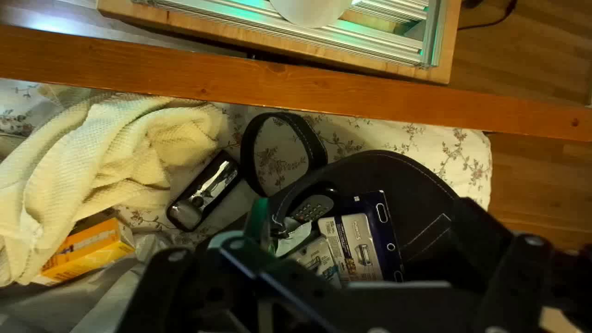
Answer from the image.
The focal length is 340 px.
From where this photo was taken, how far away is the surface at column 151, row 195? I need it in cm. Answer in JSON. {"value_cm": 52.2}
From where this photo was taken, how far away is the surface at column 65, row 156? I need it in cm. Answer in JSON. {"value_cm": 40.6}
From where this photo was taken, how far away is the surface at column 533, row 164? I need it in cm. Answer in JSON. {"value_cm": 164.9}
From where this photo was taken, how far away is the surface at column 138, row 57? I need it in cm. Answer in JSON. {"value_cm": 43.5}
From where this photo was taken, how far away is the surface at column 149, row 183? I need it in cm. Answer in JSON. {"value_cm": 50.6}
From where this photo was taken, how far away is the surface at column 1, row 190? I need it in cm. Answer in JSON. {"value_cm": 40.1}
